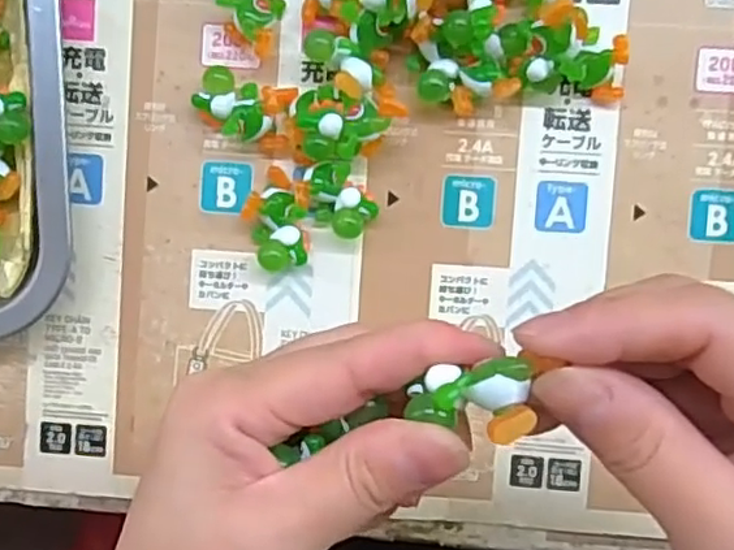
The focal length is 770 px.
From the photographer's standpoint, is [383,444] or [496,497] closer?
[383,444]

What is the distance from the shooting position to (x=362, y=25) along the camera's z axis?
0.941ft

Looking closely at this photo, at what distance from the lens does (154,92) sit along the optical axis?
0.300 meters

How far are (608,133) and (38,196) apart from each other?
219mm

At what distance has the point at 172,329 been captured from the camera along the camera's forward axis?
30.4 cm

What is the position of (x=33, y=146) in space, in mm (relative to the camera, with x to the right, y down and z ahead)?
(-125, -48, 280)

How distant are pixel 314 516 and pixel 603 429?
0.218 ft

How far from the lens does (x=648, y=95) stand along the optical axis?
11.99 inches

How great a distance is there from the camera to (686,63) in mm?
304

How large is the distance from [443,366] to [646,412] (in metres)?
0.045

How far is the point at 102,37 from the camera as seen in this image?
298 mm

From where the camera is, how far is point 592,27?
30.0cm

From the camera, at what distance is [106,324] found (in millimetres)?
304

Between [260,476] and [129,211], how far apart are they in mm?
160

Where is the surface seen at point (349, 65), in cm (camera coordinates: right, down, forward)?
(-0.7, -7.7, 28.5)

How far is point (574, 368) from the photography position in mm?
168

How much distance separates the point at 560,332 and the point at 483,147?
152mm

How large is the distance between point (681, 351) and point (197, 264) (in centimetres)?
19.5

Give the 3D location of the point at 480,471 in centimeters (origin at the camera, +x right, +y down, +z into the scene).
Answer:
(4.5, 8.0, 31.3)

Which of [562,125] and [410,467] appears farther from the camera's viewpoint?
[562,125]

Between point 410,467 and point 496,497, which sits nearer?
point 410,467
